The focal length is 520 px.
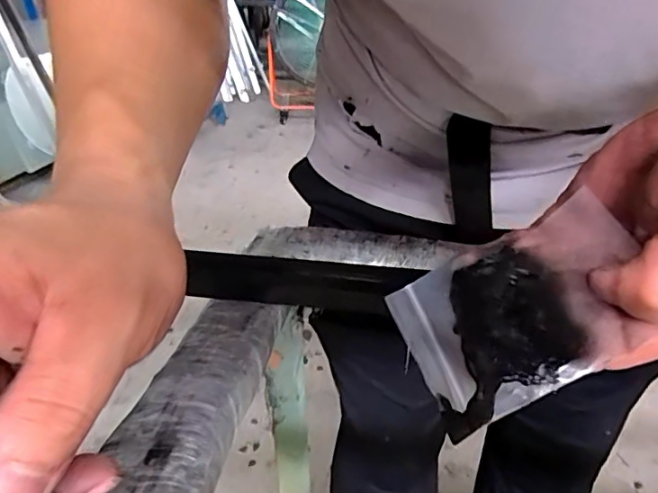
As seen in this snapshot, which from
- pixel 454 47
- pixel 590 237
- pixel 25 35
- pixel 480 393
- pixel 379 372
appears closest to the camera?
pixel 480 393

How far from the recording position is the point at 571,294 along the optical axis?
20.8 cm

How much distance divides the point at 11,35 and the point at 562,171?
2.659 meters

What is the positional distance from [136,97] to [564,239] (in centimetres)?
20.8

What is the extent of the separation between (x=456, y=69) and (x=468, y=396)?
0.172 m

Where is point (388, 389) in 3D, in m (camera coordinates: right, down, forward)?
(0.062, 0.148, 0.541)

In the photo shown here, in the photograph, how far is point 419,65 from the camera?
34.2 cm

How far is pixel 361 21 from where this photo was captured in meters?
0.381

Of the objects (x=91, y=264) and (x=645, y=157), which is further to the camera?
(x=645, y=157)

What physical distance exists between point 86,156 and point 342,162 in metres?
0.277

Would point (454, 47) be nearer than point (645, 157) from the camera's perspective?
No

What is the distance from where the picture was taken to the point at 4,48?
235.6 cm

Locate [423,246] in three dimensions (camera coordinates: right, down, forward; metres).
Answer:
(0.082, 0.000, 0.449)

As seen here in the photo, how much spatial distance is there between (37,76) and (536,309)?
9.085ft

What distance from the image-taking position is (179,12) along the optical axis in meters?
0.303

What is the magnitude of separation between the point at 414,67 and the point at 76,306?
10.58 inches

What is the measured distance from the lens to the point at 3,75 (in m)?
2.467

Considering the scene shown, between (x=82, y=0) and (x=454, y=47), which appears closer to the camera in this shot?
(x=454, y=47)

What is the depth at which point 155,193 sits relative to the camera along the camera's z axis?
8.53 inches

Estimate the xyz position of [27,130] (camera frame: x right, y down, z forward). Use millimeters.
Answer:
(-1376, -530, 2497)

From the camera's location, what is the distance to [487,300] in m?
0.212

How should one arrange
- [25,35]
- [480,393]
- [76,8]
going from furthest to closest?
[25,35], [76,8], [480,393]

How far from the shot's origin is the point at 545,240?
0.747ft
